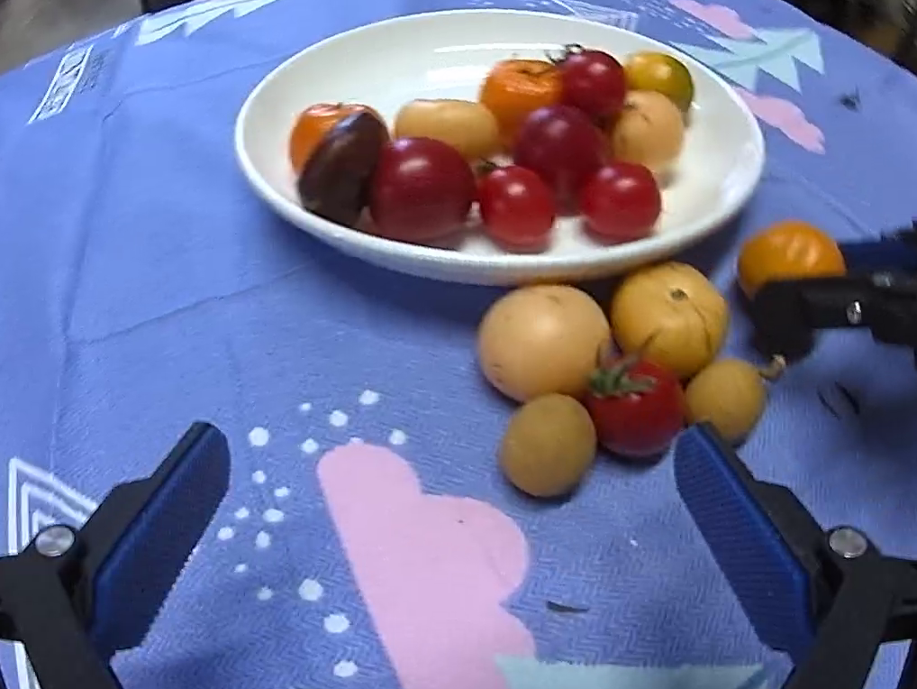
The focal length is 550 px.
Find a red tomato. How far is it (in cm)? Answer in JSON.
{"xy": [518, 205], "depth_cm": 20.0}
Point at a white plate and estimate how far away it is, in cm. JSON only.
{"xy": [438, 54], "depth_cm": 33.8}
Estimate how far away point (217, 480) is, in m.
0.099
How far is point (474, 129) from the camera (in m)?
0.222
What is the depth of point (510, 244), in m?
0.207
